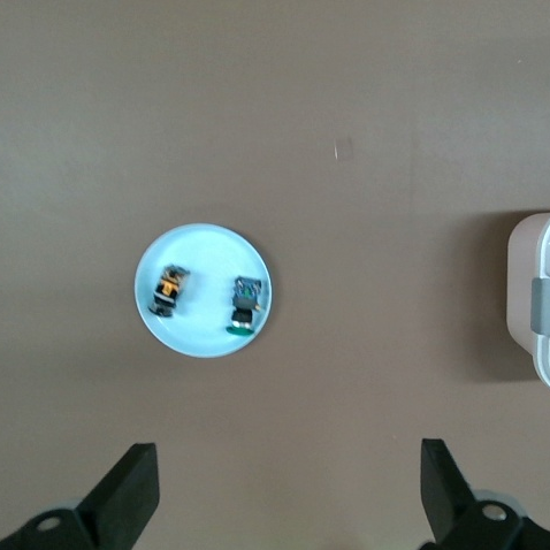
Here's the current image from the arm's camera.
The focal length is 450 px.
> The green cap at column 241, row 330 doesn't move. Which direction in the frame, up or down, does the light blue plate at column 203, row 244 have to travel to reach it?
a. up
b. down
b.
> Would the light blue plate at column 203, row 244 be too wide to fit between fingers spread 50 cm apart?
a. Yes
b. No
b.
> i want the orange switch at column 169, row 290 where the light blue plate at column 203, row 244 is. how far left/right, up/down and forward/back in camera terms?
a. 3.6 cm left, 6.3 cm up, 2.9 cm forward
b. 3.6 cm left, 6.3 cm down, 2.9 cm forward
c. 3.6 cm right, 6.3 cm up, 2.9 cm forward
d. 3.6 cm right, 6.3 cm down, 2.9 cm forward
c.
